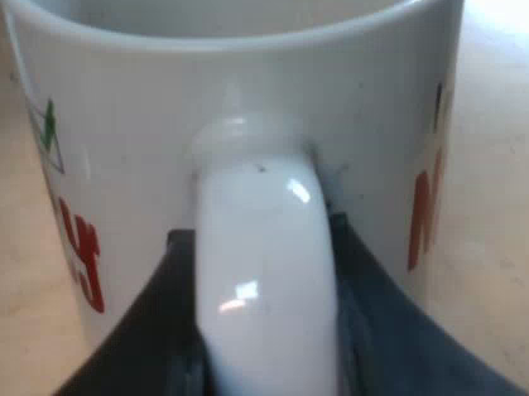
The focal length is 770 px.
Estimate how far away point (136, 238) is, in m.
0.135
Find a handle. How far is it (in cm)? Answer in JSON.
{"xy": [263, 247], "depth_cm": 9.2}
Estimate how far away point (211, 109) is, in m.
0.119
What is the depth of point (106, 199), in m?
0.134
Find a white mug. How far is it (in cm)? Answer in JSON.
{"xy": [235, 43], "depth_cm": 11.6}
